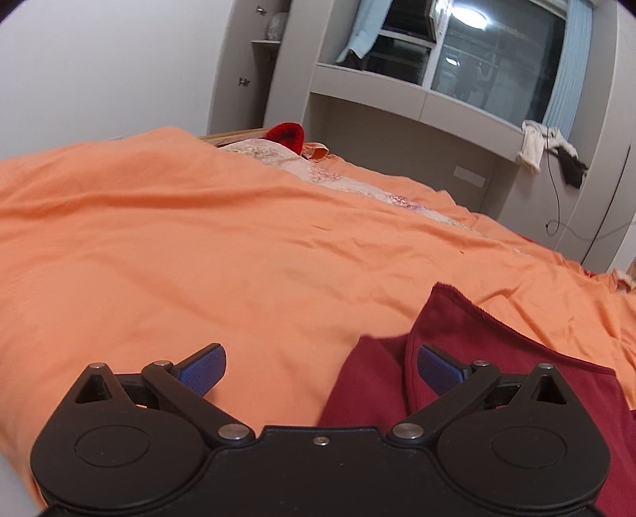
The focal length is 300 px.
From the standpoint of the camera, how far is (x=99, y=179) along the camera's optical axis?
31.0cm

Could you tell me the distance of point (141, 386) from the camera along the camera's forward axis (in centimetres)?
8.2

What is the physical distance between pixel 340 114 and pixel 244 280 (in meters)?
2.156

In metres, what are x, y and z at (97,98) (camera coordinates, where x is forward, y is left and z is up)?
(0.867, 1.015, 0.798)

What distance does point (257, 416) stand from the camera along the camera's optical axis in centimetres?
15.8

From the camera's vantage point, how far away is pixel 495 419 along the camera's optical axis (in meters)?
0.059

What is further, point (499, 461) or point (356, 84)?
point (356, 84)

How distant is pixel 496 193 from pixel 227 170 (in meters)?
1.864

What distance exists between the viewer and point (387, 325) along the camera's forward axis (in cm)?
29.7

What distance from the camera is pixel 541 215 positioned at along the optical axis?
1.425 meters

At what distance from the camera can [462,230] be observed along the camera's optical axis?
0.577 metres

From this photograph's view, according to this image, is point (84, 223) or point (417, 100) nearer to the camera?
point (84, 223)

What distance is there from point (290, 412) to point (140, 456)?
0.440 ft

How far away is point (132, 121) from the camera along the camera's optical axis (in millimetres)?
1128

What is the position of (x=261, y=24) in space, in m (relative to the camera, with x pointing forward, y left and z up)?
(1.471, 0.425, 1.737)

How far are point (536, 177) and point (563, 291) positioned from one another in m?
1.292

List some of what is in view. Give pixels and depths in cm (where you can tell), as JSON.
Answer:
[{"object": "orange bedsheet", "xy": [199, 258], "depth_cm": 29.3}, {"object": "floral cloth", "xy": [278, 158], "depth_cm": 83.9}, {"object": "dark red garment", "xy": [489, 358]}]

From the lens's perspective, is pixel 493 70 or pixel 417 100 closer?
pixel 417 100
